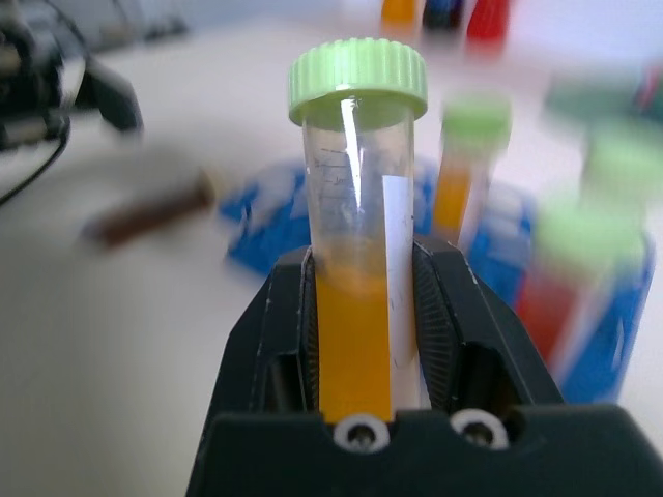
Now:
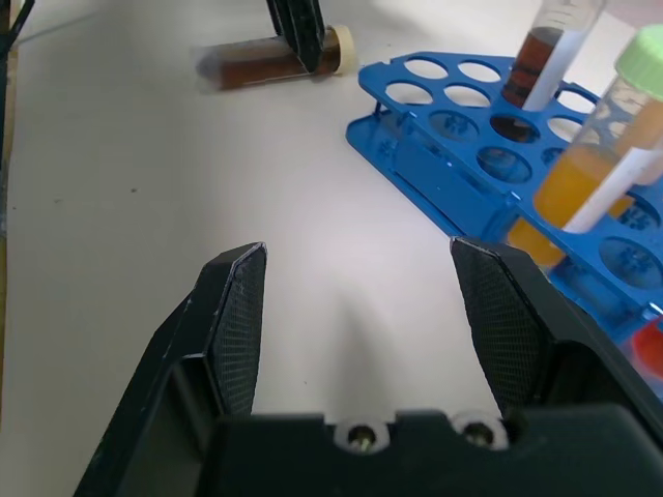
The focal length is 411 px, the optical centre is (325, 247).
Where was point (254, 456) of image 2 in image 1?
on the gripper
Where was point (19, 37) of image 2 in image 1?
out of view
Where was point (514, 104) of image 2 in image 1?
hidden
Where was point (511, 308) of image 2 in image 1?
on the gripper
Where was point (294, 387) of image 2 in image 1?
out of view
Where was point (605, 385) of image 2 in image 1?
on the gripper
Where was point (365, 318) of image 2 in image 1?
hidden
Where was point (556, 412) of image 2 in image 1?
on the gripper
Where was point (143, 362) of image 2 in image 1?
on the gripper
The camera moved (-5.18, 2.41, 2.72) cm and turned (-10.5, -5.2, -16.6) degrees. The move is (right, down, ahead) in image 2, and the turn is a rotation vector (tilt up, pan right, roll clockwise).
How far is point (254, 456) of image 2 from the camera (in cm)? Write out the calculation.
In image 1: it moves with the camera, so can't triangulate
Depth by eye ≈ 5.3 cm
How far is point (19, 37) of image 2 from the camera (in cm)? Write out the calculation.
In image 1: out of view, so can't triangulate
Depth by eye ≈ 28.0 cm
